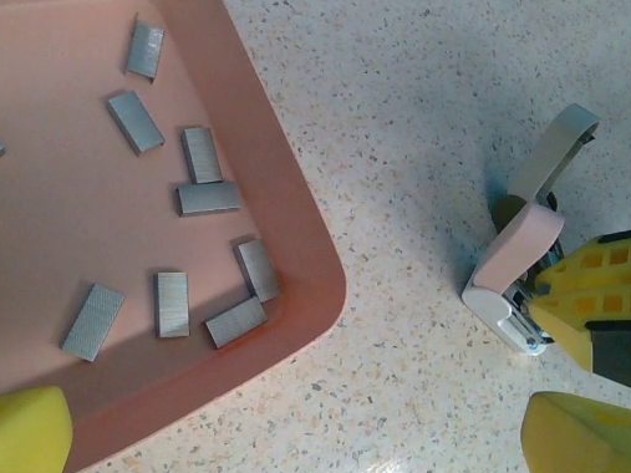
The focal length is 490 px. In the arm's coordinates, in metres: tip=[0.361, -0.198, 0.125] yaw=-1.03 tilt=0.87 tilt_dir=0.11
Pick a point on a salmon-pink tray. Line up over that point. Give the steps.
Salmon-pink tray: at (313, 314)
Spot straight below the gripper: (194, 402)
Offset right in the picture ≈ 0.049 m
Offset up in the picture ≈ 0.033 m
Picture right, in the arm's axes = (cos(yaw), sin(yaw)) = (cos(-1.03), sin(-1.03)) = (0.515, -0.857)
Picture up, in the arm's axes = (-sin(yaw), cos(yaw)) = (0.857, 0.515)
Move = offset right × picture right + offset up × picture up = 0.049 × (0.515, -0.857) + 0.033 × (0.857, 0.515) = (0.054, -0.025) m
New position = tip + move = (0.361, -0.198) + (0.054, -0.025) = (0.415, -0.223) m
Distance to move = √(0.054² + (-0.025)²) = 0.060 m
Lined up to begin with (within 0.02 m)? 0.060 ≥ 0.02, so no
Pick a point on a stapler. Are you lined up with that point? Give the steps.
Stapler: at (518, 252)
Spot straight below the gripper: (194, 402)
Offset right in the picture ≈ 0.147 m
Offset up in the picture ≈ 0.067 m
Picture right, in the arm's axes = (cos(yaw), sin(yaw)) = (cos(-1.03), sin(-1.03)) = (0.515, -0.857)
Picture up, in the arm's axes = (-sin(yaw), cos(yaw)) = (0.857, 0.515)
Move = offset right × picture right + offset up × picture up = 0.147 × (0.515, -0.857) + 0.067 × (0.857, 0.515) = (0.133, -0.091) m
New position = tip + move = (0.361, -0.198) + (0.133, -0.091) = (0.494, -0.289) m
Distance to move = √(0.133² + (-0.091)²) = 0.161 m
Lined up (within 0.02 m)? 0.161 ≥ 0.02, so no
